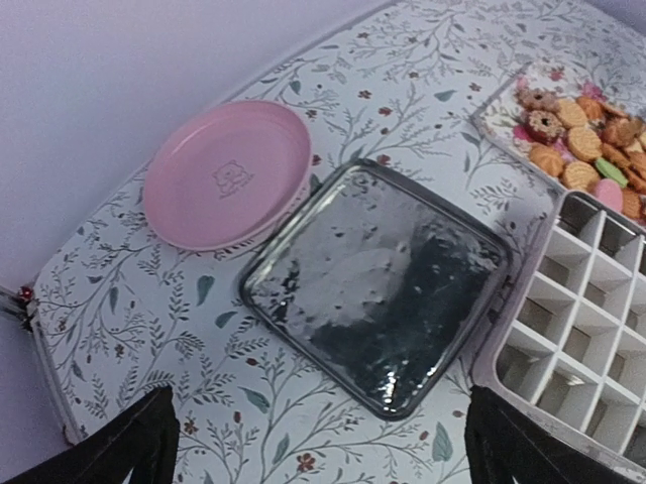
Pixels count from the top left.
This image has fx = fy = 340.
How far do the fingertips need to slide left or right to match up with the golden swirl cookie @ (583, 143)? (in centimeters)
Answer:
Looks like 29.3 centimeters to the right.
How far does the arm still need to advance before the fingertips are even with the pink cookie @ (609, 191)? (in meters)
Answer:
Around 0.190 meters forward.
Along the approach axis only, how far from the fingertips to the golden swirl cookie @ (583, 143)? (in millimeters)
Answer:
251 millimeters from the fingertips.
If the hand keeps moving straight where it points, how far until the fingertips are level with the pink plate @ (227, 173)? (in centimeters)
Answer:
About 30.0 centimeters along the axis.
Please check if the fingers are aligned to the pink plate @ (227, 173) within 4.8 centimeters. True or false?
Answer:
false
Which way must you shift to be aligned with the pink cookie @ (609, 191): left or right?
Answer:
Going by the photo, right.
